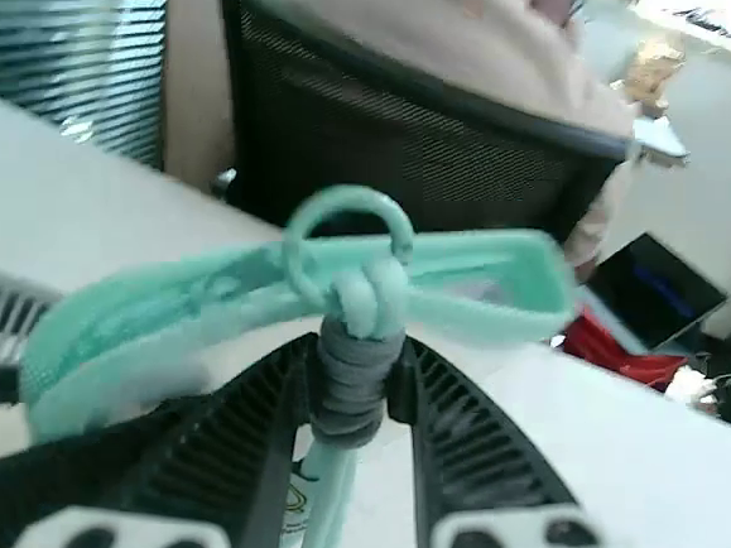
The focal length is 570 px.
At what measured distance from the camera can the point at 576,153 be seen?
52.6 cm

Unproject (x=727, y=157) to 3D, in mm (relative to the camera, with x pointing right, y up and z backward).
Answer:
(1287, 415, -2015)

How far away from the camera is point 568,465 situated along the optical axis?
1.395ft

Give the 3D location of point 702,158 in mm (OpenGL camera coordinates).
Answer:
(1211, 415, -2041)

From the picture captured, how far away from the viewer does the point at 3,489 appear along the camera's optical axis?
11.6 centimetres

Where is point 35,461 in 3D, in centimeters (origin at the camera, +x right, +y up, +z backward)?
(-6.9, -3.9, -12.0)

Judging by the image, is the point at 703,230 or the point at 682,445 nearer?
the point at 682,445

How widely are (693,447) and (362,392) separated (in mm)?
490

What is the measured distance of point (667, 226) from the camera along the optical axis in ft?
7.052

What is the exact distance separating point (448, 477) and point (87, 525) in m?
0.051

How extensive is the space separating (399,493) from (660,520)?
0.208m

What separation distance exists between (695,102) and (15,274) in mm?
2197

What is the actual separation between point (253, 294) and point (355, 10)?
519 millimetres

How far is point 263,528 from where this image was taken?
0.089 meters

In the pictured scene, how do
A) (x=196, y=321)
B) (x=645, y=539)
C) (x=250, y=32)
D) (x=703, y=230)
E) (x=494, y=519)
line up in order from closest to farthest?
(x=494, y=519), (x=196, y=321), (x=645, y=539), (x=250, y=32), (x=703, y=230)

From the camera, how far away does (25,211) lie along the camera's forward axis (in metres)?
0.468

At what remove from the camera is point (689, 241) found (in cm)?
214.4

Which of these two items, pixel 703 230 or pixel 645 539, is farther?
pixel 703 230

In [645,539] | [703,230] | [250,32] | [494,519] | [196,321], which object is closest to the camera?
[494,519]

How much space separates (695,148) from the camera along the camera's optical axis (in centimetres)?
203.7

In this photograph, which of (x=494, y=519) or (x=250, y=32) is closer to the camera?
(x=494, y=519)

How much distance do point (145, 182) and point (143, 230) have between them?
3.85 inches

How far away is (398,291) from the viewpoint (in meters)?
0.117
